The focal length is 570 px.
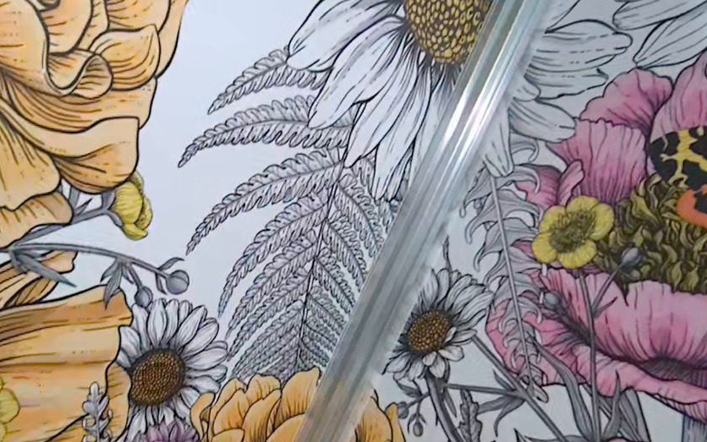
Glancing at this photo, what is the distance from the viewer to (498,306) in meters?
0.537

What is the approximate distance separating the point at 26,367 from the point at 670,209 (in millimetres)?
495

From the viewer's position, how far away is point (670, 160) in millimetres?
486

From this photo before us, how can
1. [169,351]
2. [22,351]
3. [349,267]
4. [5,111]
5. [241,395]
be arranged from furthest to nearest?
[349,267] > [241,395] > [169,351] > [22,351] > [5,111]

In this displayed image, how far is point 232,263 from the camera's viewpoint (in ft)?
1.572

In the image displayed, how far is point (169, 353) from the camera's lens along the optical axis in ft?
1.507

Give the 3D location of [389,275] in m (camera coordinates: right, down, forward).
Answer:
(0.032, 0.054, 0.582)

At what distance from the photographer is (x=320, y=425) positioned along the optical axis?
0.593m

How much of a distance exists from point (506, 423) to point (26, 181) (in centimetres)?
42.1

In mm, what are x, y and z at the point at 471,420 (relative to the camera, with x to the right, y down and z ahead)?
(103, 171, 520)

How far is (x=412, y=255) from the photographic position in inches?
23.19

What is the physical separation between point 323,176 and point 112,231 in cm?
19.4

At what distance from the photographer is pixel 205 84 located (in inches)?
16.45

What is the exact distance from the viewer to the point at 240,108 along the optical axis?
44.3 cm

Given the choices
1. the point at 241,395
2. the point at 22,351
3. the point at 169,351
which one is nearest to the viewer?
the point at 22,351

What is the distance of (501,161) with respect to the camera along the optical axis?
576 millimetres

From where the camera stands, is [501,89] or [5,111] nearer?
[5,111]

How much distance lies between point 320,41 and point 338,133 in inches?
2.93

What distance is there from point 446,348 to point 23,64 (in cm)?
41.7

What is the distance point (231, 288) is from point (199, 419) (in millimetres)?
125

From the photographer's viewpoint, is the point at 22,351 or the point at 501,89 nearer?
the point at 22,351

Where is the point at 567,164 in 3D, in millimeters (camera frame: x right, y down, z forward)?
(178, -40, 536)

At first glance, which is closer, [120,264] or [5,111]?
[5,111]
